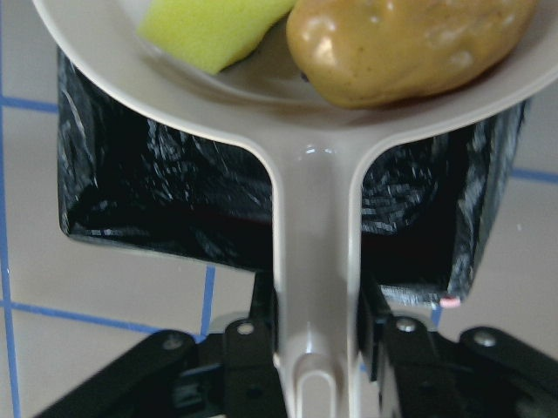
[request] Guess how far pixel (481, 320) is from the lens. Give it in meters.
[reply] 0.432 meters
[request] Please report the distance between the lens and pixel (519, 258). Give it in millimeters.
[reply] 409 millimeters
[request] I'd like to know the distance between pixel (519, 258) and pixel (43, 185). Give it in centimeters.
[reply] 49.9 centimeters
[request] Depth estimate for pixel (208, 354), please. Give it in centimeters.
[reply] 10.7 centimeters
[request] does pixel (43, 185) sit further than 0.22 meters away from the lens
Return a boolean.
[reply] true
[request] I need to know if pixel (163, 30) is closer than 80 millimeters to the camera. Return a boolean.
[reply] false
